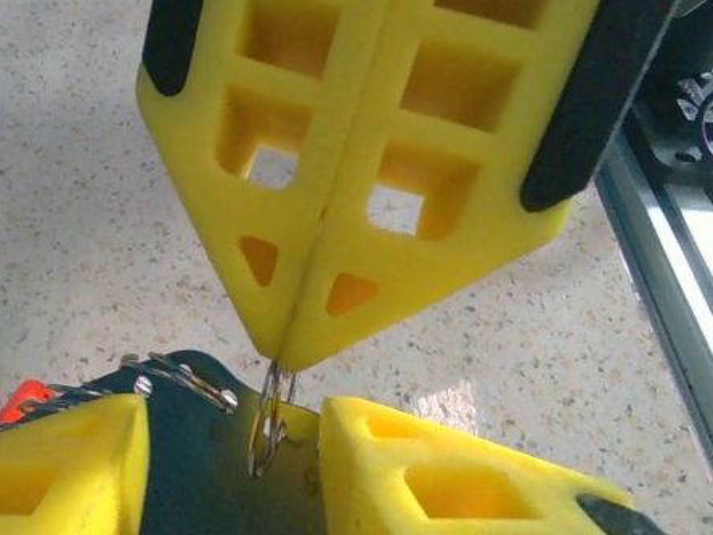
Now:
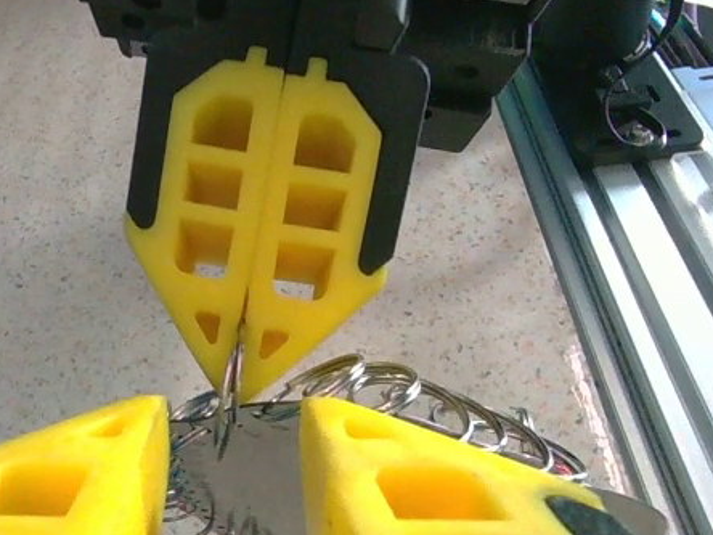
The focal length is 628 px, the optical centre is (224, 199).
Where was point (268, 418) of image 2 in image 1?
moved
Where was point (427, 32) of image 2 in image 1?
moved
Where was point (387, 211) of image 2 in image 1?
moved
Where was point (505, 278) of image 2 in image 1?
[581, 288]
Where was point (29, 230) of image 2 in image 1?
out of view
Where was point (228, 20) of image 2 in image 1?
moved
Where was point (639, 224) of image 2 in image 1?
out of view
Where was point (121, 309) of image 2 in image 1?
[82, 230]
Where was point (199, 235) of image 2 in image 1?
moved
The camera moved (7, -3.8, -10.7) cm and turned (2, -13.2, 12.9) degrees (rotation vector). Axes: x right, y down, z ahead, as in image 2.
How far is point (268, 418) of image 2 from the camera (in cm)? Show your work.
Match in image 1: it moved, so can't triangulate
Depth by eye ≈ 11.8 cm
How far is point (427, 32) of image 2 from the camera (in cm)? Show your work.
Match in image 1: it moved, so can't triangulate
Depth by eye ≈ 13.8 cm
